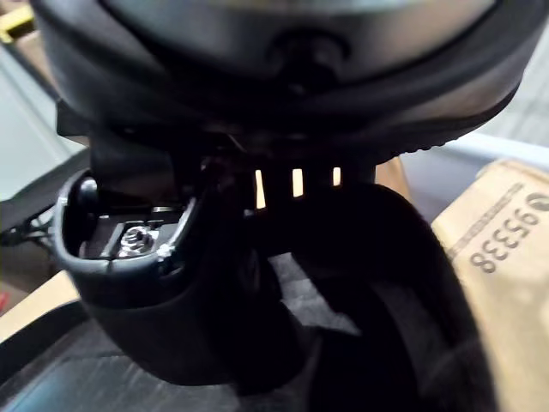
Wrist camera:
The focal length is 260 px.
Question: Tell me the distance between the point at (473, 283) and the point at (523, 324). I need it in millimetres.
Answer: 18 millimeters

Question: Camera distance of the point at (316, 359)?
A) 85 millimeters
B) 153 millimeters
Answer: A

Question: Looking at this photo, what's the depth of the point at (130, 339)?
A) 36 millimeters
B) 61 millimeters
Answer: B

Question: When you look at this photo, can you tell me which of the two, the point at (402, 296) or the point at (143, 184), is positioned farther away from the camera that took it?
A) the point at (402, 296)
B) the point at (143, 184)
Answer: A

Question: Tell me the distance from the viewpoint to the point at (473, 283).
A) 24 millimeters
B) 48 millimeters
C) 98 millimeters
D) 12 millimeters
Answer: C

